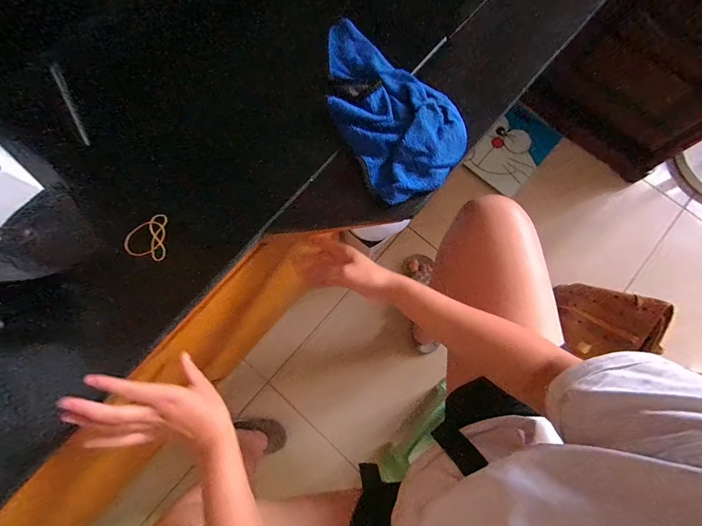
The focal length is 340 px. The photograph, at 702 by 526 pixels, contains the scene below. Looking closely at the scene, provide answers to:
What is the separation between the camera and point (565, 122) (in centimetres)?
102.9

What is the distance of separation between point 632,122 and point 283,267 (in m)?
1.08

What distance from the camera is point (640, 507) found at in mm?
199

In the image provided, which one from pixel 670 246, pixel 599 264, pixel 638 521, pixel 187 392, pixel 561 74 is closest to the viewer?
pixel 638 521

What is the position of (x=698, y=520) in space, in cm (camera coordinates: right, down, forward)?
(18.6, 13.8, 17.7)

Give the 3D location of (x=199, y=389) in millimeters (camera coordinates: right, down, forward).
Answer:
(-190, 159, 428)

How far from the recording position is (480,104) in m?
1.03

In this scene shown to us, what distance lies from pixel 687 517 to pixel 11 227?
2.211ft

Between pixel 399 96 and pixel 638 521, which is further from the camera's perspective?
pixel 399 96

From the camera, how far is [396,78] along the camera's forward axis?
0.46 m

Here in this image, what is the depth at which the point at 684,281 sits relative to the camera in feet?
3.55

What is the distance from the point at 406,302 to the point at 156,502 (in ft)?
3.62

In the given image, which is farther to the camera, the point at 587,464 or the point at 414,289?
the point at 414,289

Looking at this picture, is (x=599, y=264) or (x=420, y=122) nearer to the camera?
(x=420, y=122)

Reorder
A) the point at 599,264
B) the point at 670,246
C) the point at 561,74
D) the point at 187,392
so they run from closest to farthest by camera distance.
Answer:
the point at 187,392, the point at 561,74, the point at 670,246, the point at 599,264

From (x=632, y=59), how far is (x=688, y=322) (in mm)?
865

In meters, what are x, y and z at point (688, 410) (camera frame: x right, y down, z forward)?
(0.241, 0.105, 0.236)

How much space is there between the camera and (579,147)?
1.06 m

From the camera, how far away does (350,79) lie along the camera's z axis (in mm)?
458

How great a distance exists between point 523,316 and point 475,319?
0.17 metres

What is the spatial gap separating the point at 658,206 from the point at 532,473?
116.1 cm

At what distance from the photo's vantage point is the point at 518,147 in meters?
1.02

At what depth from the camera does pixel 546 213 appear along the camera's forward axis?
4.168ft
